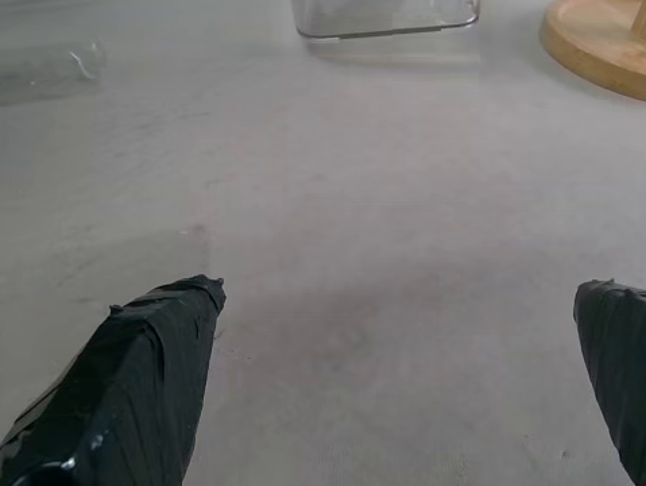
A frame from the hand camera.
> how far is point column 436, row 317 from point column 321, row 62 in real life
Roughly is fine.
It comes to 17 cm.
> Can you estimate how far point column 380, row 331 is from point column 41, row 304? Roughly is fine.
It's about 10 cm.
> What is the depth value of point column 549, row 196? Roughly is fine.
It's 21 cm away.
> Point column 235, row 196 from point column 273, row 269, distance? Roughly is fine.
Looks like 4 cm.
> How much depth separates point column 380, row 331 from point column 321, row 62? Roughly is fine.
The gap is 12 cm.
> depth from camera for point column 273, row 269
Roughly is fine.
The camera is 17 cm from point column 273, row 269.
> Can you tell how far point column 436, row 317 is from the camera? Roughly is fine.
Its depth is about 16 cm.
